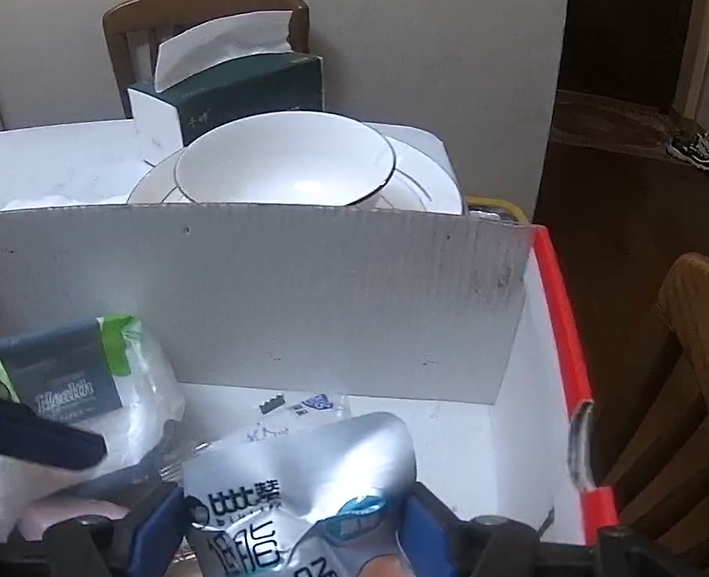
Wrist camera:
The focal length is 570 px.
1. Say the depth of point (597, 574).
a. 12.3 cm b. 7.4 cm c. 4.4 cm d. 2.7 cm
b. 7.4 cm
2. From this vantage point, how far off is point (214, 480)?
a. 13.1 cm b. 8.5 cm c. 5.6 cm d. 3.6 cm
a. 13.1 cm
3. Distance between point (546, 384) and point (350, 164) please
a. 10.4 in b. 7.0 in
b. 7.0 in
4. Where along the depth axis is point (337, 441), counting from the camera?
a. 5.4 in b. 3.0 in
a. 5.4 in
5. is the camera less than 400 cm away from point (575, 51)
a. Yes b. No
a. Yes
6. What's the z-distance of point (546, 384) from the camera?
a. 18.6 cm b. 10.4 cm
a. 18.6 cm
